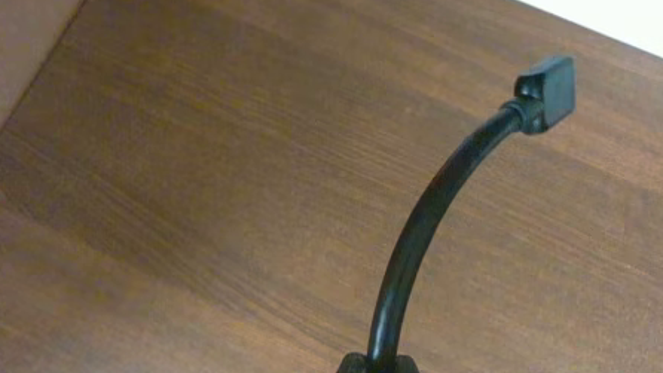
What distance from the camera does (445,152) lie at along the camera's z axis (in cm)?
48.5

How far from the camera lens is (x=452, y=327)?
0.439 meters

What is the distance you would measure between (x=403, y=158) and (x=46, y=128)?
0.367 metres

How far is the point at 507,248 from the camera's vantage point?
0.453m

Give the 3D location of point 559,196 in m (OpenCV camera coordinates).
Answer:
(0.229, 0.010, 0.461)

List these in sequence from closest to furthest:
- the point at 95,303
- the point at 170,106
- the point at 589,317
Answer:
1. the point at 589,317
2. the point at 95,303
3. the point at 170,106

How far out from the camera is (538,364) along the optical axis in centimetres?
42.2

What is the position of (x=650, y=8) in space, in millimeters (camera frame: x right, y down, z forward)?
(312, -176, 445)

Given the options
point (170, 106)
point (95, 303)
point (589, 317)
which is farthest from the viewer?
point (170, 106)

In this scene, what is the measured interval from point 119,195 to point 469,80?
37.4cm

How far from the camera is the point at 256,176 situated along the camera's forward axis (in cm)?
49.7

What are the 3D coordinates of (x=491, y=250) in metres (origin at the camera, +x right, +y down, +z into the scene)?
(0.156, 0.062, 0.454)

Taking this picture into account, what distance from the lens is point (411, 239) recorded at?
91 mm

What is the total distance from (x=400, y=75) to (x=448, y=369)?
0.986 feet

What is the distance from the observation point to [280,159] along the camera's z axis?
50.0cm

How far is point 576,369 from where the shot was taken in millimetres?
417

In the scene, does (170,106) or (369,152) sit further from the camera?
(170,106)

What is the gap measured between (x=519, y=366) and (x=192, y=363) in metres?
0.303

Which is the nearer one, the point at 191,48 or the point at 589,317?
the point at 589,317

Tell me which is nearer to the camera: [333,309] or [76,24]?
[333,309]

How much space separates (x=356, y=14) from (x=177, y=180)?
258 mm

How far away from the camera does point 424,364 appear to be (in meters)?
0.433

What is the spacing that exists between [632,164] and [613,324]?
16.5 centimetres
